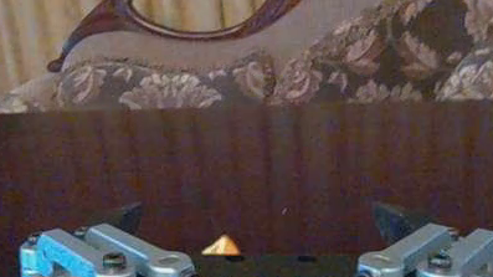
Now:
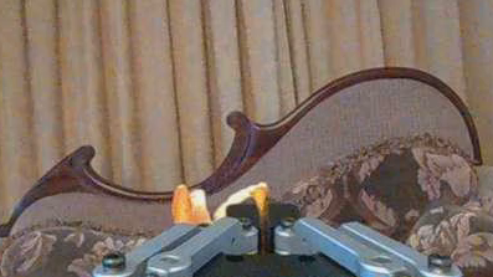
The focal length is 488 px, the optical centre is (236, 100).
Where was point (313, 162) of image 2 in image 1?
[357, 3]
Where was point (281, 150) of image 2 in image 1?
out of view
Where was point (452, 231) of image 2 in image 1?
out of view
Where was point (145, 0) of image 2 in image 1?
out of view
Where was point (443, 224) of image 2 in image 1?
[488, 64]
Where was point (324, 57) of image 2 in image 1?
out of view
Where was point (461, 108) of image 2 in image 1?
out of view
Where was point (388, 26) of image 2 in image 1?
out of view
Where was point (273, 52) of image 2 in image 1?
out of view
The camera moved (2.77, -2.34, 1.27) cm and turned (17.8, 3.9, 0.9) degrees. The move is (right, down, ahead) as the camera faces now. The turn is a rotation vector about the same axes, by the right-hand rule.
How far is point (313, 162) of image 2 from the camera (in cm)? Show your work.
Same point in image 1: (357, 3)
Lens distortion: small
Without the rotation = (357, 3) rotated by (-17.8, -3.9, -0.9) degrees = (320, 155)
Shift in x = 320 - 313 = 7 px, too small to triangulate
Depth by eye ~ 160.6 cm
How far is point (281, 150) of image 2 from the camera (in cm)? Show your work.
Same point in image 1: out of view, so can't triangulate
Depth by eye ~ 168.5 cm
